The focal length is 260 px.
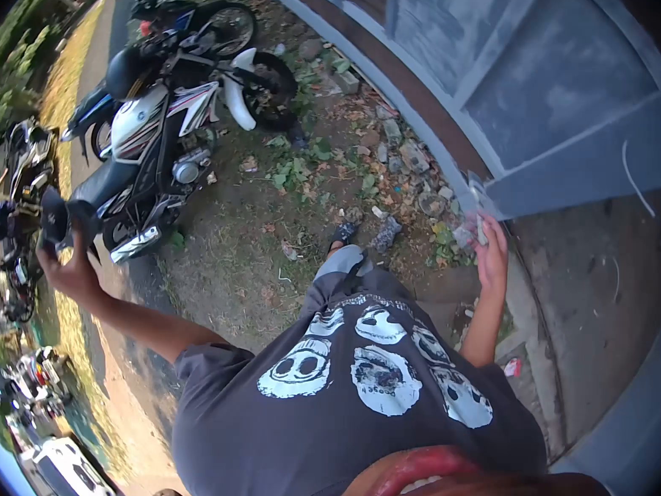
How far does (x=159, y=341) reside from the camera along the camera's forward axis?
35.0 centimetres

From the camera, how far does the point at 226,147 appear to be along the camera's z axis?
5.233 feet

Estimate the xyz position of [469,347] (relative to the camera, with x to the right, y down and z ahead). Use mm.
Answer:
(274, 196, 433)

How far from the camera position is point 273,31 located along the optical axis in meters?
1.545

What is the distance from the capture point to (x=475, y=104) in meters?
0.737

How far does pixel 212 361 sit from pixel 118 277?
2040 millimetres

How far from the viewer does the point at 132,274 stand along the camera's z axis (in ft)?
5.400

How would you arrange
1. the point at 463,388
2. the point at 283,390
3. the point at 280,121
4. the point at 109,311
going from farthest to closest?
the point at 280,121 > the point at 109,311 > the point at 463,388 > the point at 283,390

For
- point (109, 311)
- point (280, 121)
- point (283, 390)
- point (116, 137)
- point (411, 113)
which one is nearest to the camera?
point (283, 390)

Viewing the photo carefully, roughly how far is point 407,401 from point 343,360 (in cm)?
8.5

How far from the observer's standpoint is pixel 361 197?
1.504 meters

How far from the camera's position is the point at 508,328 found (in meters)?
1.398

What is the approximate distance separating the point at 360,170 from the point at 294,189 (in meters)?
0.423

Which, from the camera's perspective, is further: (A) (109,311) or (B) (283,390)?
(A) (109,311)

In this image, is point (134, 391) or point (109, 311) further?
point (134, 391)

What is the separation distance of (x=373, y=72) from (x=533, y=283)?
1.699m

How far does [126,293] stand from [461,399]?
228.5 centimetres

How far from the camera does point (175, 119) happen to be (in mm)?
973

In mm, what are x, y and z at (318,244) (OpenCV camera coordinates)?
(-72, -21, 1551)

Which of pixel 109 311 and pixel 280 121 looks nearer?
pixel 109 311

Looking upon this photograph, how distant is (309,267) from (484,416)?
4.609ft

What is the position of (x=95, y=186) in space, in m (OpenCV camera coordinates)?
(-1.205, -0.315, 0.891)

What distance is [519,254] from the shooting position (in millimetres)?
1349
